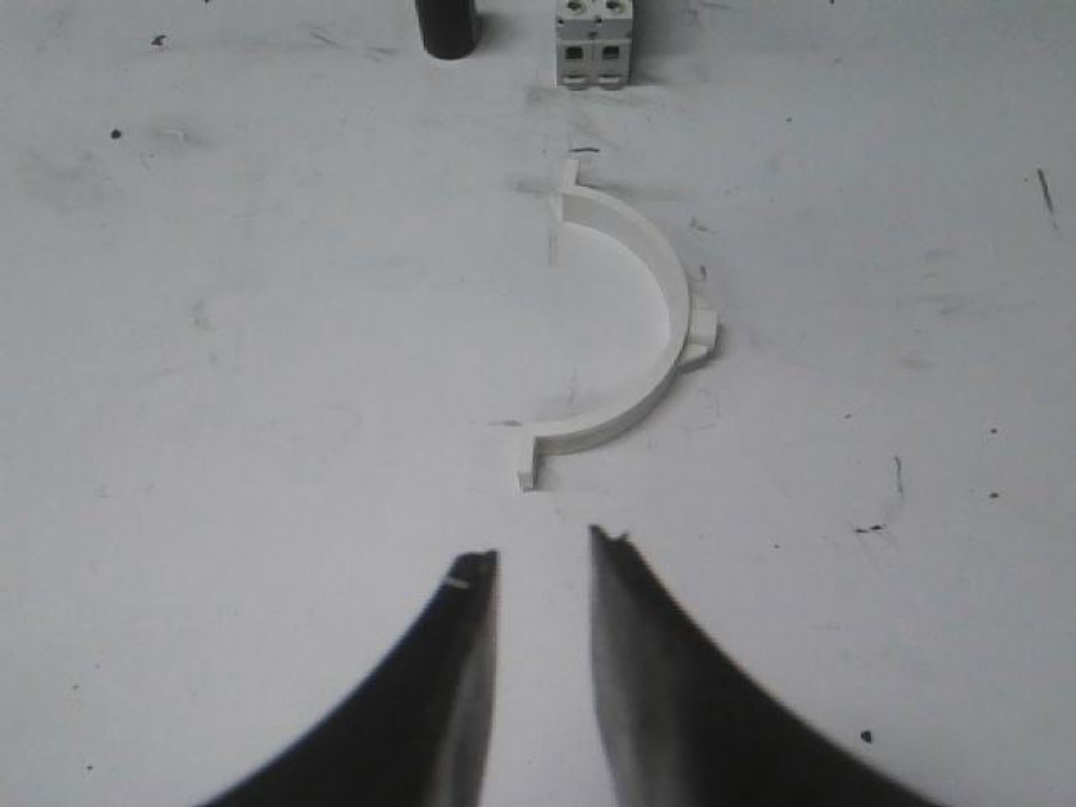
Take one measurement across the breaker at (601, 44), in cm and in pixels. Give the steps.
Real size: about 3.5 cm
Endpoints: (557, 44), (631, 44)
Size in pixels = 631 - 557 = 74 px
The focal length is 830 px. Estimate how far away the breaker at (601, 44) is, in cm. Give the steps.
Depth = focal length * real size / size in pixels = 830 * 3.5 / 74 = 39.3 cm
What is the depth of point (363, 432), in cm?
34.3
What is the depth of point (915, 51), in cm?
42.3
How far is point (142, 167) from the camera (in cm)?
40.8
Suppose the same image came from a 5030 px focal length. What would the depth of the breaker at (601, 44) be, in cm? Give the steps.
Depth = focal length * real size / size in pixels = 5030 * 3.5 / 74 = 237.9 cm
